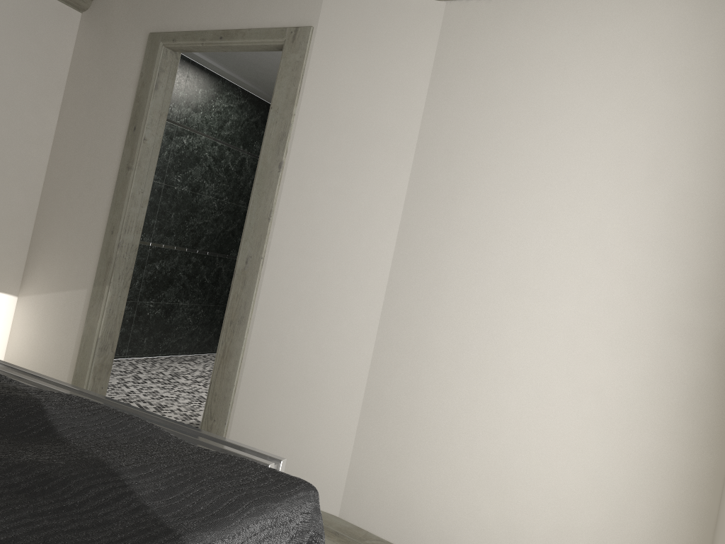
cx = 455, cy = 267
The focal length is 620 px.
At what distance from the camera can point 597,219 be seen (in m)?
2.66

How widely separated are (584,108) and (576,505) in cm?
170

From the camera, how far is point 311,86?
341 centimetres

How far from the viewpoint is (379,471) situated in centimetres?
304

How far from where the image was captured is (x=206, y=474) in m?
1.26

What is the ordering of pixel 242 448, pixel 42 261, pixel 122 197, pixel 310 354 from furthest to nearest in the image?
pixel 42 261 > pixel 122 197 > pixel 310 354 > pixel 242 448

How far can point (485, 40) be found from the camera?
3.05 meters

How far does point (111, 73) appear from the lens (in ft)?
14.3

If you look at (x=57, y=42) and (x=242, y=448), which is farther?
(x=57, y=42)

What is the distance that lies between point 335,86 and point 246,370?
1622 millimetres

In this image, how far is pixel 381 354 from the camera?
312 centimetres

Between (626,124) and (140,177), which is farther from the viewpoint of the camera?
(140,177)

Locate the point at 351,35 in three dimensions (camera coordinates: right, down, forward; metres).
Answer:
(-0.56, -1.26, 3.36)

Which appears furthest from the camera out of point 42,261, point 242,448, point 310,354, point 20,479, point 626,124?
point 42,261

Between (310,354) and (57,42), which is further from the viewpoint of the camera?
(57,42)

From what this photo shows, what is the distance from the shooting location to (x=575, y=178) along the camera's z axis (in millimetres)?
2730

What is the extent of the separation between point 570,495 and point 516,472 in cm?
25

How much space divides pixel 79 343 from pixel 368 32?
284cm

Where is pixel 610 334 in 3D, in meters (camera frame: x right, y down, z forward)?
(0.65, 0.28, 2.57)

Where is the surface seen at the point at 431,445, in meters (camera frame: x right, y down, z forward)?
(-0.11, 0.84, 2.91)

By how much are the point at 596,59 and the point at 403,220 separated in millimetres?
1195

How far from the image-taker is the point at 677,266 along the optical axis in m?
2.48

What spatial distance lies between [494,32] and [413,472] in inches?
85.0
